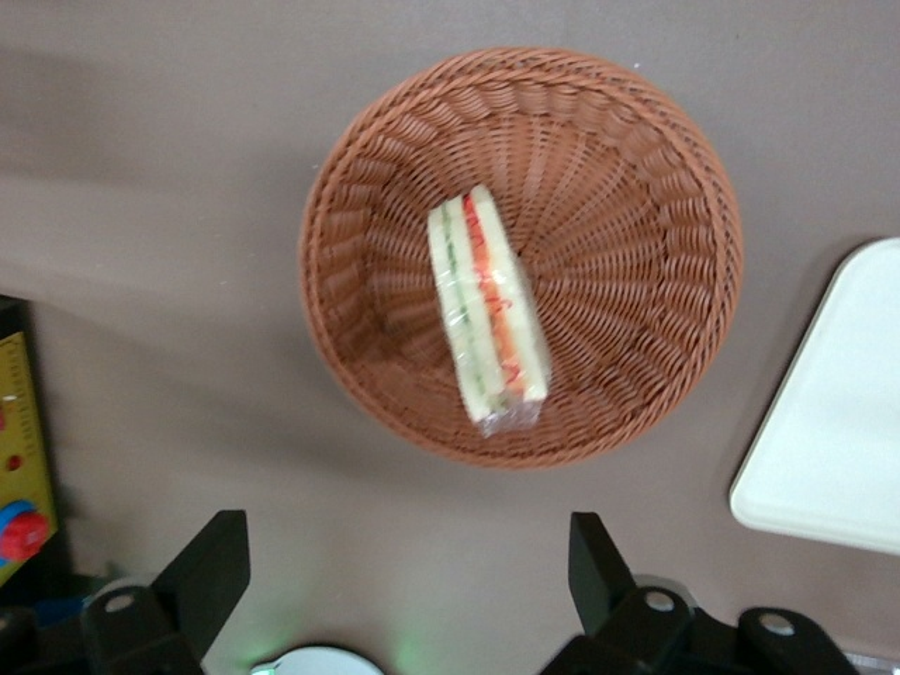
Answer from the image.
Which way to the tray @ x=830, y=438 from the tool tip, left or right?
Hmm, right.

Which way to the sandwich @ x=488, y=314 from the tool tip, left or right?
Hmm, right.

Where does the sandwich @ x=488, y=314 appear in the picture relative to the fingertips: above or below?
In the picture, the sandwich @ x=488, y=314 is above the fingertips.

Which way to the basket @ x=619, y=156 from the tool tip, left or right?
Hmm, right.

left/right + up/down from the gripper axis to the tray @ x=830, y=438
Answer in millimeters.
To line the gripper up with the tray @ x=830, y=438 in its own frame, it should move 329 mm right and 73 mm down.

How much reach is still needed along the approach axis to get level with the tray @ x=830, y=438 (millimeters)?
280 mm or so.

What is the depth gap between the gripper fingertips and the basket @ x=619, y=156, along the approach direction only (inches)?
8.9 in ahead.

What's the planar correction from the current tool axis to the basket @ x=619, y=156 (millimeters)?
The gripper should go 124 mm right and 143 mm up.

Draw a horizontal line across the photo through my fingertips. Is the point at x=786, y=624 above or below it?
In the photo, the point at x=786, y=624 is below the fingertips.

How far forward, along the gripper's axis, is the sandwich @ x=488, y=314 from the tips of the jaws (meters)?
About 0.179 m along the axis.

